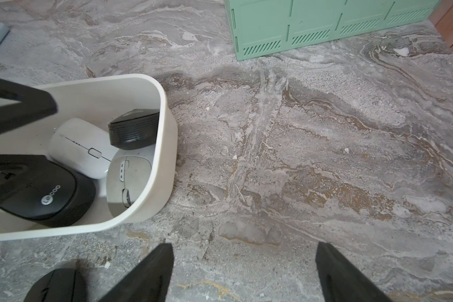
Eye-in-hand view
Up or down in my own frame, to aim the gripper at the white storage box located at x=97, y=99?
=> Move up.
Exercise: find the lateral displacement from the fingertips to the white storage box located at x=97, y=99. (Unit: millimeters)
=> 204 mm left or so.
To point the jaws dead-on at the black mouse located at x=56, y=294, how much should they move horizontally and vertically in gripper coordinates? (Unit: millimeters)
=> It's 189 mm left and 111 mm down.
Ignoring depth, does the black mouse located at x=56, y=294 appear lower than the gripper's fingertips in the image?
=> Yes.
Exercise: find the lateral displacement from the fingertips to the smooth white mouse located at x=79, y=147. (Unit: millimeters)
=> 212 mm left or so.
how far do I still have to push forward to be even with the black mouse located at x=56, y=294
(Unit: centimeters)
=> Roughly 3 cm.
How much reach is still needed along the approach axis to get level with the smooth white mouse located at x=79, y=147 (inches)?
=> About 5 in.
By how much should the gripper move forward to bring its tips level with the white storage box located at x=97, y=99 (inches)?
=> About 7 in.
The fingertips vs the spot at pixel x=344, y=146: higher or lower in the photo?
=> The fingertips are lower in the photo.
